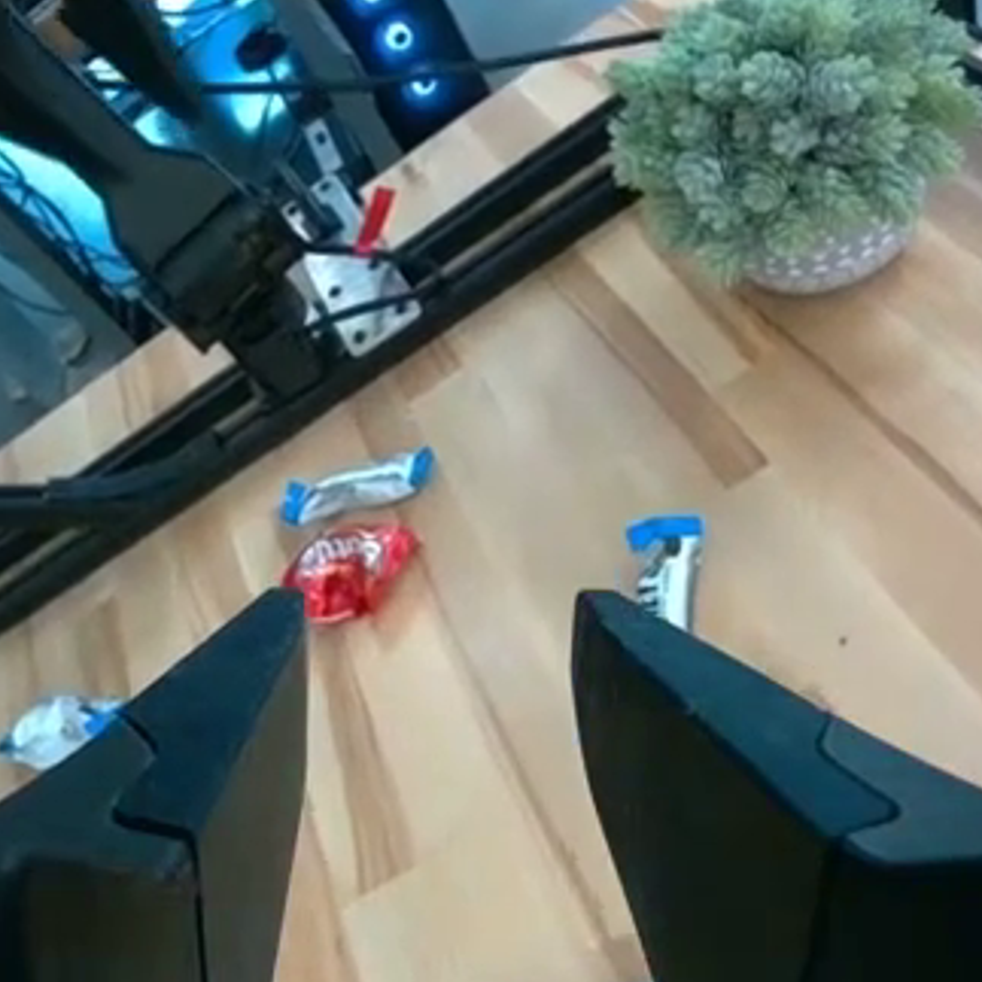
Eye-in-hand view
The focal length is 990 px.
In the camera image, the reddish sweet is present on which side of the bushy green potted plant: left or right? left
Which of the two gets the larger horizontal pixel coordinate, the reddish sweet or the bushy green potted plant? the bushy green potted plant
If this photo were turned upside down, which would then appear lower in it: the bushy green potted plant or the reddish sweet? the bushy green potted plant
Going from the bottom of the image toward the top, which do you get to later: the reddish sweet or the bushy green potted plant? the bushy green potted plant
